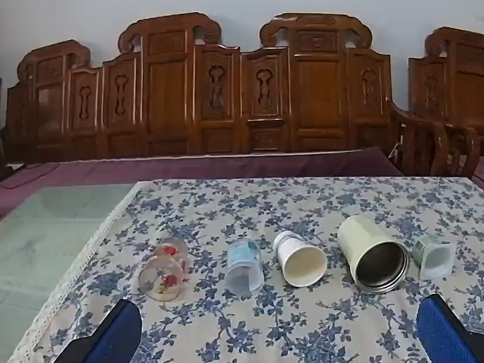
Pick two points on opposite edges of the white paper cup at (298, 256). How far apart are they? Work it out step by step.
Real size: about 6.7 cm
Edge pixels: (284, 279), (308, 242)
Size in pixels = sqrt((308 - 284)^2 + (279 - 242)^2) = 44 px
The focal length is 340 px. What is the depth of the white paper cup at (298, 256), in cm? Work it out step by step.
Distance from the camera = focal length * real size / size in pixels = 340 * 6.7 / 44 = 51.8 cm
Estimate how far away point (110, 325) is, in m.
0.09
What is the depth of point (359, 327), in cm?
43.8
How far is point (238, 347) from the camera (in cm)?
40.9
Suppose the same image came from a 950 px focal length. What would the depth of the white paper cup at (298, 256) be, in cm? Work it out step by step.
Distance from the camera = focal length * real size / size in pixels = 950 * 6.7 / 44 = 144.7 cm
